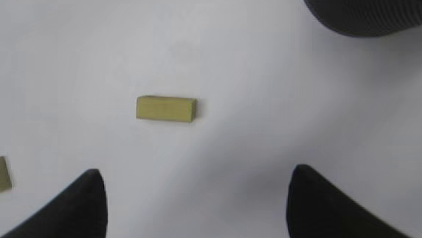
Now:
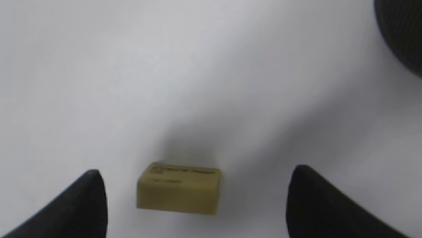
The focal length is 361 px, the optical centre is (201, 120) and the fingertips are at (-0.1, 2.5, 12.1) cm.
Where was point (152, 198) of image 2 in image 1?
[146, 111]
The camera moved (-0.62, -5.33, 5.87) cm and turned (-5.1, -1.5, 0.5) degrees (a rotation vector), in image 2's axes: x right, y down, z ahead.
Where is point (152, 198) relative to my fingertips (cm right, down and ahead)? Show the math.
In image 1: (146, 111)
Lens distortion: small
With the camera's turn undone = (146, 111) rotated by (5.1, 1.5, -0.5) degrees = (155, 79)
Disparity in y = 79 - 198 = -119 px
Pixels from centre = 79 - 120 = -41 px
Depth = (focal length · move down - pixels from centre · move ahead) / disparity = (361 · (-5.33) - (-41) · 5.87) / (-119) = (-1924.13 - (-240.67)) / (-119) = -1683.46 / (-119) = 14.1 cm
Right of the camera = (x - centre x) · depth / focal length = (152 - 201) · 14.1 / 361 = -1.9 cm
Down from the camera = (y - centre y) · depth / focal length = (198 - 120) · 14.1 / 361 = 3.0 cm
From the fingertips = (right, down, depth) - fingertips = (-1.9, 3.0, 14.1) - (-0.1, 2.5, 12.1) = (-1.8, 0.5, 2.0) cm
Between the fingers? no
